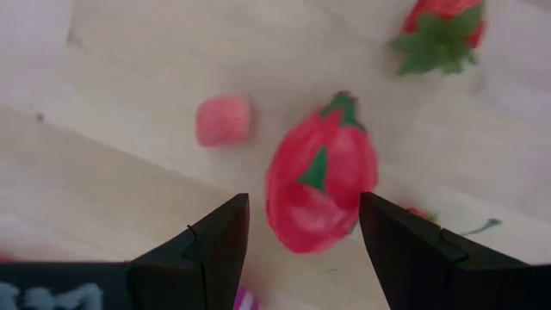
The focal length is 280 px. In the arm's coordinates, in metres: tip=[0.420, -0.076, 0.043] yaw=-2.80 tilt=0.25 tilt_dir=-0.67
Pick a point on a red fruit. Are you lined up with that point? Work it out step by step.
Red fruit: pixel (322, 171)
Going straight down, the gripper lands at: (304, 198)
Error right in the picture ≈ 0.007 m
Error up in the picture ≈ 0.013 m
Picture right, in the arm's axes = (cos(yaw), sin(yaw)) = (cos(-2.80), sin(-2.80)) = (-0.942, -0.335)
Picture up, in the arm's axes = (-sin(yaw), cos(yaw)) = (0.335, -0.942)
Move = error right × picture right + error up × picture up = 0.007 × (-0.942, -0.335) + 0.013 × (0.335, -0.942) = (-0.002, -0.015) m
Target = tip + move = (0.420, -0.076) + (-0.002, -0.015) = (0.418, -0.091) m
Distance to move = √((-0.002)² + (-0.015)²) = 0.015 m
Lined up (within 0.02 m)? 0.015 < 0.02, so yes
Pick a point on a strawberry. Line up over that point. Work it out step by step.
Strawberry: pixel (439, 40)
Going straight down, the gripper lands at: (304, 198)
Error right in the picture ≈ 0.054 m
Error up in the picture ≈ 0.067 m
Picture right, in the arm's axes = (cos(yaw), sin(yaw)) = (cos(-2.80), sin(-2.80)) = (-0.942, -0.335)
Picture up, in the arm's axes = (-sin(yaw), cos(yaw)) = (0.335, -0.942)
Move = error right × picture right + error up × picture up = 0.054 × (-0.942, -0.335) + 0.067 × (0.335, -0.942) = (-0.028, -0.081) m
Target = tip + move = (0.420, -0.076) + (-0.028, -0.081) = (0.392, -0.157) m
Distance to move = √((-0.028)² + (-0.081)²) = 0.086 m
Lined up to begin with (within 0.02 m)? 0.086 ≥ 0.02, so no
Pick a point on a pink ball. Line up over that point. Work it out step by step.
Pink ball: pixel (222, 120)
Going straight down, the gripper lands at: (304, 198)
Error right in the picture ≈ -0.041 m
Error up in the picture ≈ 0.031 m
Picture right, in the arm's axes = (cos(yaw), sin(yaw)) = (cos(-2.80), sin(-2.80)) = (-0.942, -0.335)
Picture up, in the arm's axes = (-sin(yaw), cos(yaw)) = (0.335, -0.942)
Move = error right × picture right + error up × picture up = -0.041 × (-0.942, -0.335) + 0.031 × (0.335, -0.942) = (0.049, -0.015) m
Target = tip + move = (0.420, -0.076) + (0.049, -0.015) = (0.469, -0.091) m
Distance to move = √(0.049² + (-0.015)²) = 0.051 m
Lined up to begin with (within 0.02 m)? 0.051 ≥ 0.02, so no
